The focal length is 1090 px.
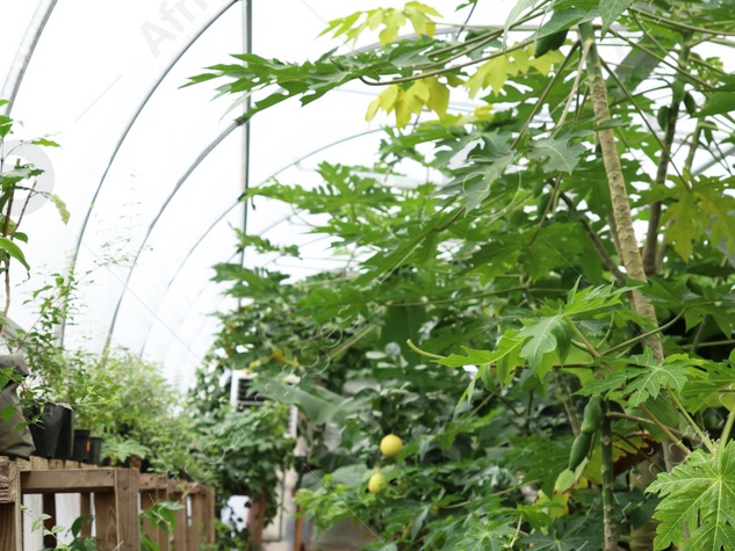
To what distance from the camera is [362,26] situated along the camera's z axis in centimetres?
314

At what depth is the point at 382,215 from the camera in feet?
11.9

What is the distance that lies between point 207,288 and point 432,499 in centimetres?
909

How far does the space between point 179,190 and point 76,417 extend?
557 centimetres

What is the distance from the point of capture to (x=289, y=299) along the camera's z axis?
7.86 m

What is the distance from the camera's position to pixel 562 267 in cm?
321

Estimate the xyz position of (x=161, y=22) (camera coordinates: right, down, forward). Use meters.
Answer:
(-1.09, -1.32, 5.83)

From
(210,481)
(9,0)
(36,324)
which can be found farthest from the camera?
(210,481)

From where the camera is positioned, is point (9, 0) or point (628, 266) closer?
point (628, 266)

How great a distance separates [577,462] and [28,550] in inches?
134

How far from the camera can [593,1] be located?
1.77m

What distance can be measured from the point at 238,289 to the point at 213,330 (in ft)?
33.6

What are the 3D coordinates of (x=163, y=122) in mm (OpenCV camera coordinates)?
(-1378, -1012, 7328)

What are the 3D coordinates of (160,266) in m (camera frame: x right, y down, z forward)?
(-2.07, -0.09, 10.75)

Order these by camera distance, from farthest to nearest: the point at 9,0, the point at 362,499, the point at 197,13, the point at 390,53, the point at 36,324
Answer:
the point at 197,13 → the point at 362,499 → the point at 9,0 → the point at 36,324 → the point at 390,53

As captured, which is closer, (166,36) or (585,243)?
(585,243)

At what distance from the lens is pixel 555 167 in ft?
7.00

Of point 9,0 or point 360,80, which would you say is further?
point 9,0

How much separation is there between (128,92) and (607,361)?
187 inches

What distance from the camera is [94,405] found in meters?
4.10

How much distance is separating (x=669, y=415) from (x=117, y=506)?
2.03m

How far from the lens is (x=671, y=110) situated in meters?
2.98

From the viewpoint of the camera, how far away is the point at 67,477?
294 centimetres
